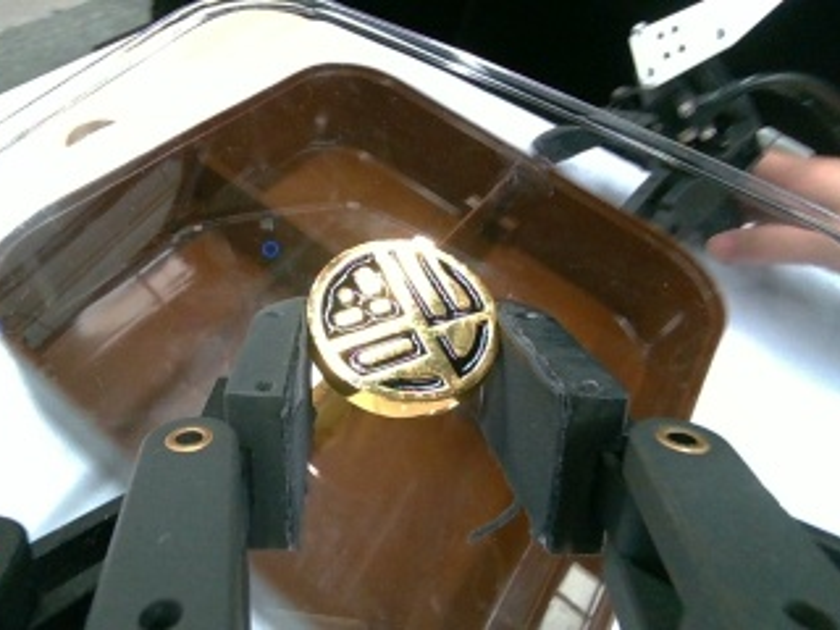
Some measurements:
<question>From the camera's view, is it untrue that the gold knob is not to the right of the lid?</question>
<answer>yes</answer>
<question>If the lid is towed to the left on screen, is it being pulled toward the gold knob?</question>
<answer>no</answer>
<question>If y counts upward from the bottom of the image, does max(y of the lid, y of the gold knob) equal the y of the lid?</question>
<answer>yes</answer>
